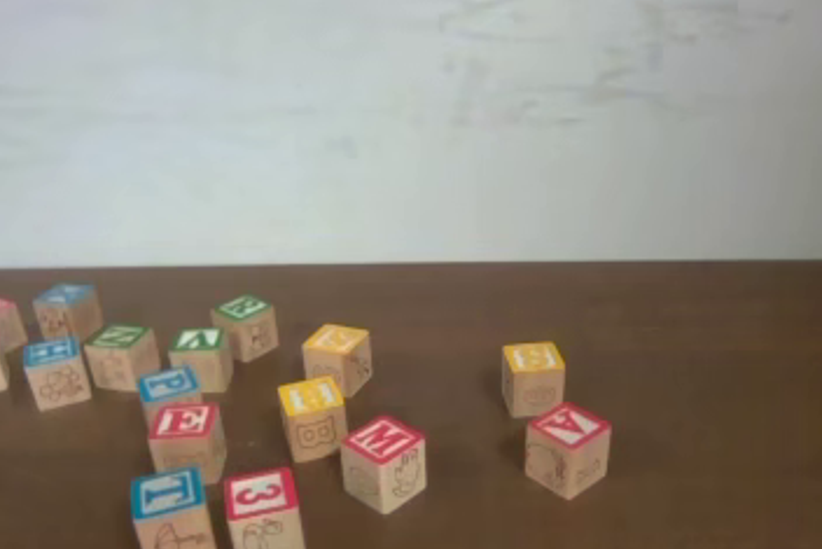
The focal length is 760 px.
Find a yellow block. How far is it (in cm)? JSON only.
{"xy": [307, 398], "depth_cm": 39.9}
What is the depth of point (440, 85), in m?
0.56
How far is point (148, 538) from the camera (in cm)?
32.6
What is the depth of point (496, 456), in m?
0.40
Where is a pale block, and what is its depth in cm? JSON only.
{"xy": [566, 433], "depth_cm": 36.5}
